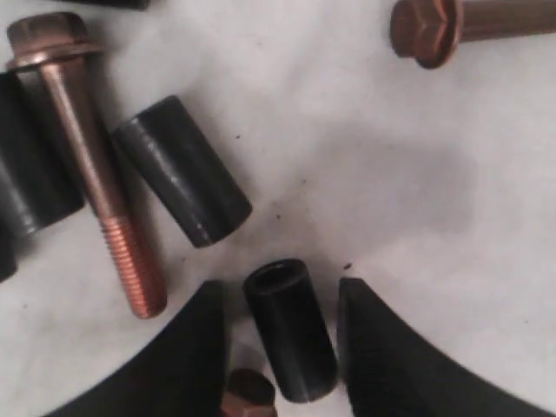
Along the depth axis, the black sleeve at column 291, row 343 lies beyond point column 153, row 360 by 4 centimeters.
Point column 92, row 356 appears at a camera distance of 12 centimeters.
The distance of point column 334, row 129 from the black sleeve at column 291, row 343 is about 6 centimeters.
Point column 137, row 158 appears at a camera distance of 10 centimeters.
